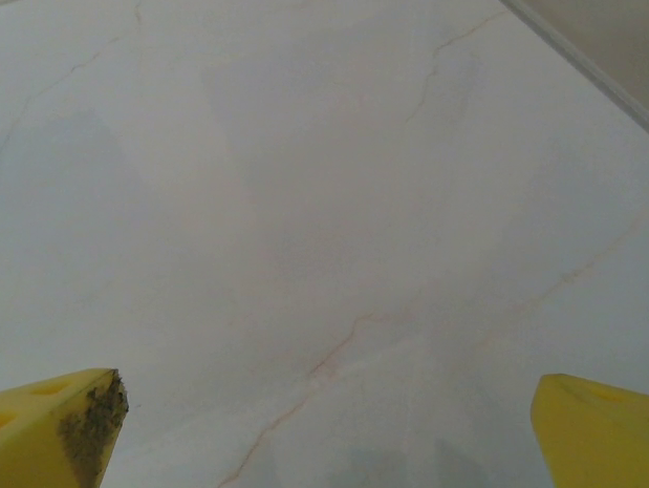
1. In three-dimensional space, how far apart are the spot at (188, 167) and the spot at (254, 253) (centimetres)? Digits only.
7
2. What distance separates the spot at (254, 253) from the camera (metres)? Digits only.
0.20
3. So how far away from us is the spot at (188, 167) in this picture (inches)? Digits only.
9
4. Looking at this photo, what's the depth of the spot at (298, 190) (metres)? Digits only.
0.22
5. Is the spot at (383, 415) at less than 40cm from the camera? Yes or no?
yes
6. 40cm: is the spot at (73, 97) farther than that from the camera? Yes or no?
no
